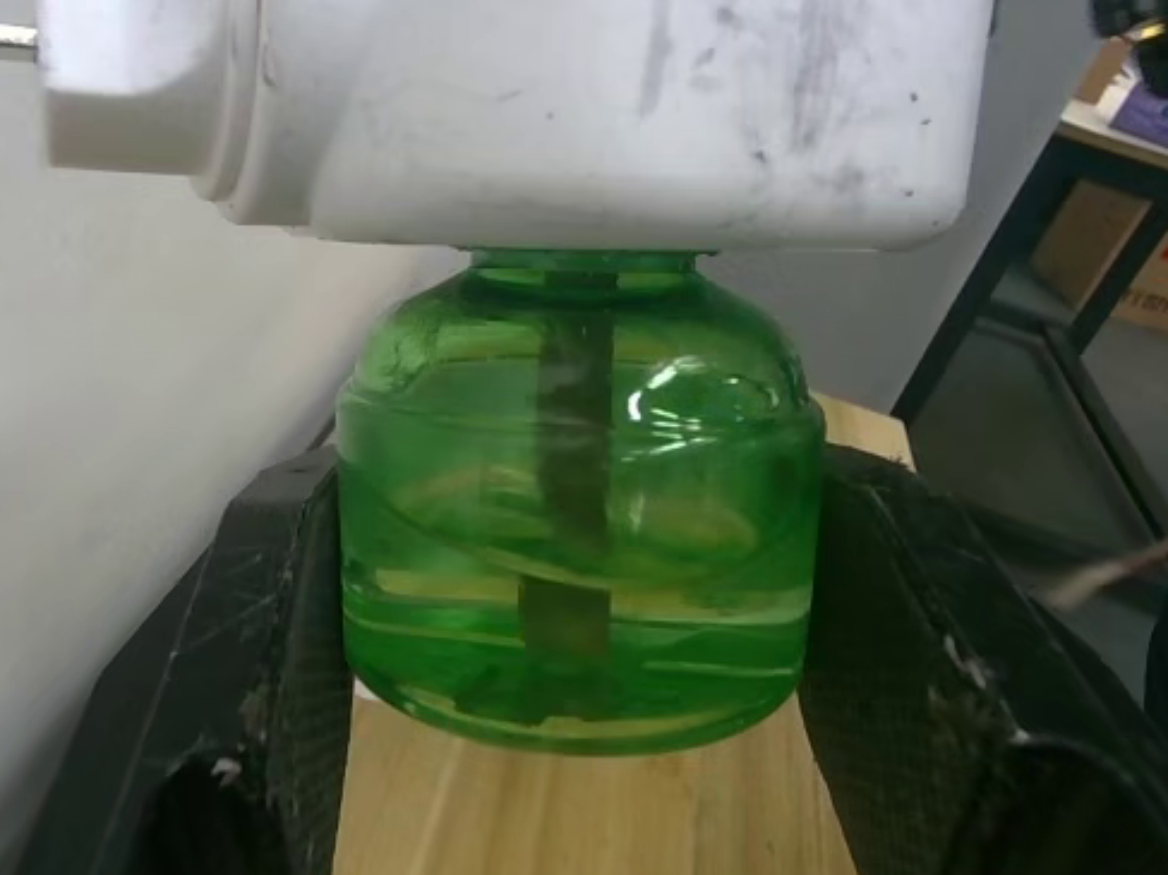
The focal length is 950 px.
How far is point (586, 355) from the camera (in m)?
0.07
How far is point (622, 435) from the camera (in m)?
0.07
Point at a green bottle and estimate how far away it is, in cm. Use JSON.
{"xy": [579, 435], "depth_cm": 7.0}
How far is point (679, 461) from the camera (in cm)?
7.0
